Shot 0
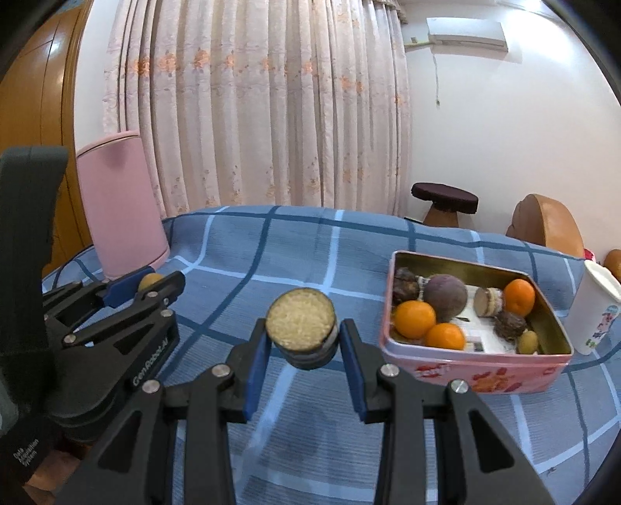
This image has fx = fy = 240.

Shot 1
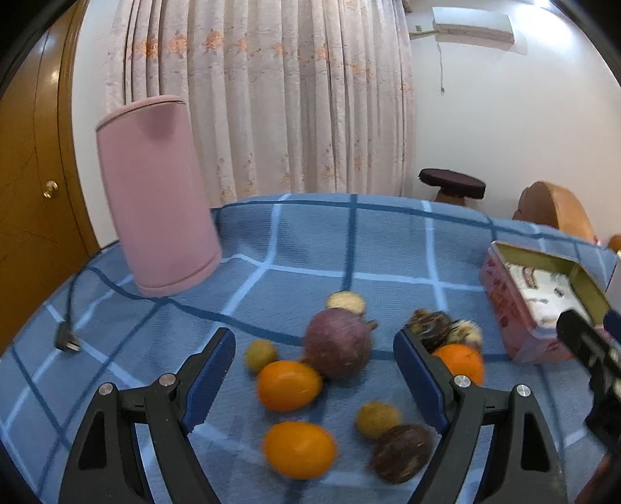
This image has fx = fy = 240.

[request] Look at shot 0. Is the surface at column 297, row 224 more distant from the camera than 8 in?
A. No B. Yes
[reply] B.
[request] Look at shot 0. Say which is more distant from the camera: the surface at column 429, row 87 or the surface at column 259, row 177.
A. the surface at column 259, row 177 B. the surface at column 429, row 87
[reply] B.
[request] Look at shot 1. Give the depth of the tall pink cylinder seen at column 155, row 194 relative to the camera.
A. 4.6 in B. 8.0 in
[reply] B.
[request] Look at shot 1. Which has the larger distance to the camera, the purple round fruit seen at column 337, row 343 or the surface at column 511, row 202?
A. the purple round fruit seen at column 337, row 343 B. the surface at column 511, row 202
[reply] B.
